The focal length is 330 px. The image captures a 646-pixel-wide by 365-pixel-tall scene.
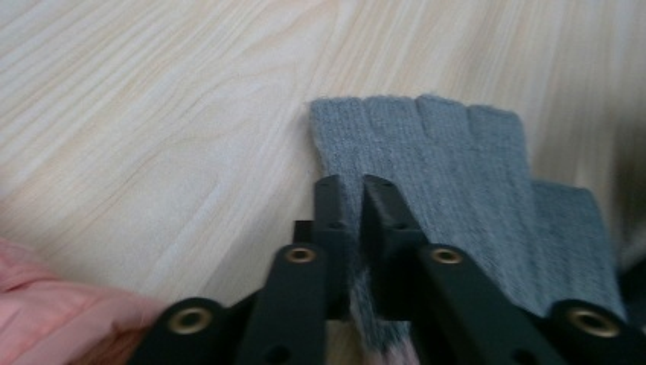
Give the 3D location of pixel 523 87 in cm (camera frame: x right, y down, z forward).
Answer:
(11.3, -5.4, 18.6)

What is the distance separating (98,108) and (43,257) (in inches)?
2.49

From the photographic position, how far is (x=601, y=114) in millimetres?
186

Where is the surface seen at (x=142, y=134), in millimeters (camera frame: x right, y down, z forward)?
(-76, -20, 138)

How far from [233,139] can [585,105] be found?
196mm

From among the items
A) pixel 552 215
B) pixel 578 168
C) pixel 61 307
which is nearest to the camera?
pixel 61 307

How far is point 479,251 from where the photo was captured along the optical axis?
10.5 cm

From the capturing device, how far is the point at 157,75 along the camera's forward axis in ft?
0.496

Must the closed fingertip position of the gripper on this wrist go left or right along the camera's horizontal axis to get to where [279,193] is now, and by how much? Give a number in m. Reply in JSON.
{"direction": "left", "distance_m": 0.028}

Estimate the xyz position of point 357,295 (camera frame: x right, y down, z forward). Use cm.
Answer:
(1.0, 3.3, 9.7)

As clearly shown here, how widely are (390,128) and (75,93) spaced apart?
13.5 centimetres

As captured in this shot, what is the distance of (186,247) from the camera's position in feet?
0.403

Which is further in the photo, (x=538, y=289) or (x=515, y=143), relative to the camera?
(x=515, y=143)

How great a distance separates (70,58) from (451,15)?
20.5cm

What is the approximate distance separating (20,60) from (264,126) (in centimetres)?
10.9

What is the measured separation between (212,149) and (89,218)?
2.03 inches

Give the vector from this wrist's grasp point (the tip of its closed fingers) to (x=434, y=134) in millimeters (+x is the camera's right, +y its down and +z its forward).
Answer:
(35, -27, 19)

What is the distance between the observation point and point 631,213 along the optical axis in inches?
6.36

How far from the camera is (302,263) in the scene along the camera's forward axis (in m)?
0.068

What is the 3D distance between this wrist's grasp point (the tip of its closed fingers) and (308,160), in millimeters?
39

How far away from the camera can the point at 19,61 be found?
0.143 meters

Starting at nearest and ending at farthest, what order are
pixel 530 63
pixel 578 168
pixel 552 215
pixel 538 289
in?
pixel 538 289 < pixel 552 215 < pixel 578 168 < pixel 530 63

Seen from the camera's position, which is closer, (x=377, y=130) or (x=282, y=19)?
(x=377, y=130)

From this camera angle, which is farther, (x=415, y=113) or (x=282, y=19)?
(x=282, y=19)

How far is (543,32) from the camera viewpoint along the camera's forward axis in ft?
0.684

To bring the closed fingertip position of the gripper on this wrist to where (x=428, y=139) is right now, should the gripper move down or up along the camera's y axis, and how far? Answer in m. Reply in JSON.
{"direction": "up", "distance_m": 0.025}

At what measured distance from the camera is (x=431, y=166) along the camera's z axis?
0.403 feet
